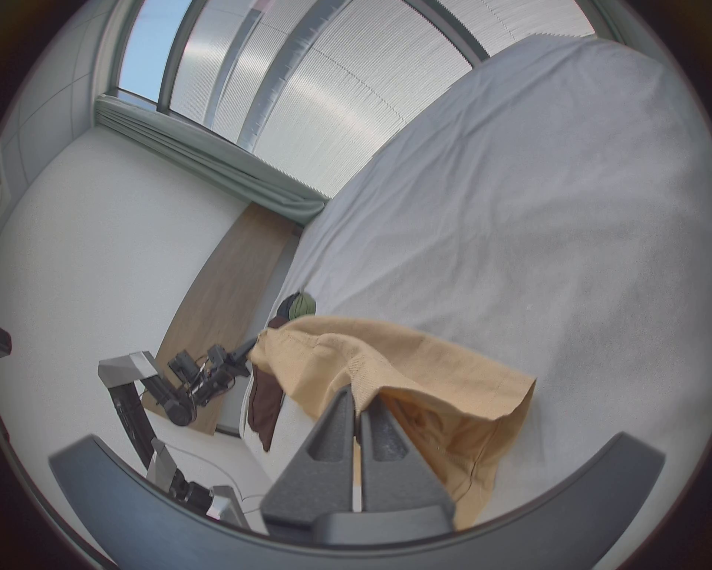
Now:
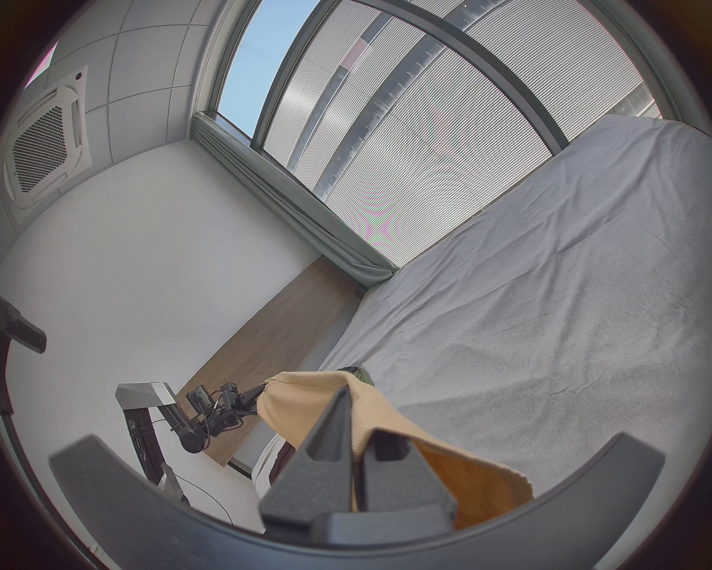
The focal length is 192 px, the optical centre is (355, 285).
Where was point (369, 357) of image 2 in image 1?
[309, 280]
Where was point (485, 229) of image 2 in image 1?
[404, 140]
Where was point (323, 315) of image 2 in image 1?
[264, 261]
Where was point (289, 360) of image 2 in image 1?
[241, 311]
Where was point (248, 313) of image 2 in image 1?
[189, 278]
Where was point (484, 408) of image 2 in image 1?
[403, 278]
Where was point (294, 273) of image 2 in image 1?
[227, 226]
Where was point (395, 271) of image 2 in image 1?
[327, 201]
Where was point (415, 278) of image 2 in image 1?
[344, 200]
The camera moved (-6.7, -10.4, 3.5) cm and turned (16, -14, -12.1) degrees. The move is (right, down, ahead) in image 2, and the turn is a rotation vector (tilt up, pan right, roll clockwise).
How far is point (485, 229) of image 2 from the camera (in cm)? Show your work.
Match in image 1: (404, 140)
Lens distortion: too large to triangulate
Depth ≈ 70.2 cm
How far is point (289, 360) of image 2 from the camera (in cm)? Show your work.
Match in image 1: (241, 311)
Lens distortion: too large to triangulate
Depth ≈ 102.4 cm
